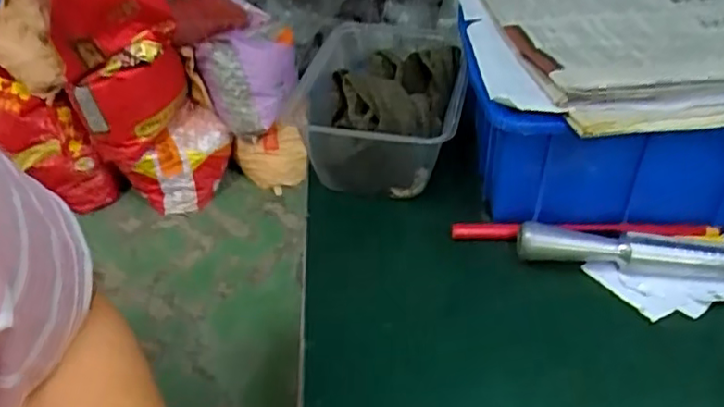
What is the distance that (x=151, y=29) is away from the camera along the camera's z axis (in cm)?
189.0

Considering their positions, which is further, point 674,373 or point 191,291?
point 191,291

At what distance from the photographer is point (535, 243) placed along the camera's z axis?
0.36 meters

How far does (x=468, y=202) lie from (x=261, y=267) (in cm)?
119.6

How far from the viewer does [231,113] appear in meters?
1.98

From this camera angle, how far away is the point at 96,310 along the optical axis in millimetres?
302

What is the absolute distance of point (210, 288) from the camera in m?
1.46

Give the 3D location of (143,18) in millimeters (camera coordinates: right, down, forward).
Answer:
(-655, -552, 1873)

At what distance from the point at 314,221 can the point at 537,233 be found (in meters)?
0.15

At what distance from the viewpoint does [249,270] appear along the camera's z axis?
151.7 cm

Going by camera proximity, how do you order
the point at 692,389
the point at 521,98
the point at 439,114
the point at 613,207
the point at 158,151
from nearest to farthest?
the point at 692,389 → the point at 521,98 → the point at 613,207 → the point at 439,114 → the point at 158,151

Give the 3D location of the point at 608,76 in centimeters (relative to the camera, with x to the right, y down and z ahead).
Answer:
(12.9, -6.7, 32.7)

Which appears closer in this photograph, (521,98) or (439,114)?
(521,98)

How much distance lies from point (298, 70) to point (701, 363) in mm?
1516

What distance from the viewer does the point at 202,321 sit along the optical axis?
4.636 feet

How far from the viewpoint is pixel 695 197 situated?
1.212 feet

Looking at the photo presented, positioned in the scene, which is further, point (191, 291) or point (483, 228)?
point (191, 291)

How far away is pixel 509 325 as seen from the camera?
1.101 ft

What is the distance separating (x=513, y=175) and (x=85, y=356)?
24.7 centimetres

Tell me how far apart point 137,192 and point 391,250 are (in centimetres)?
152.4

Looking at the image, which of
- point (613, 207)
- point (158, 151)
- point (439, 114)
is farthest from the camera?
point (158, 151)

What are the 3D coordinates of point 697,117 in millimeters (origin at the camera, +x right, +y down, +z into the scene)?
(175, -45, 328)

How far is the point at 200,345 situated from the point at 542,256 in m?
1.11
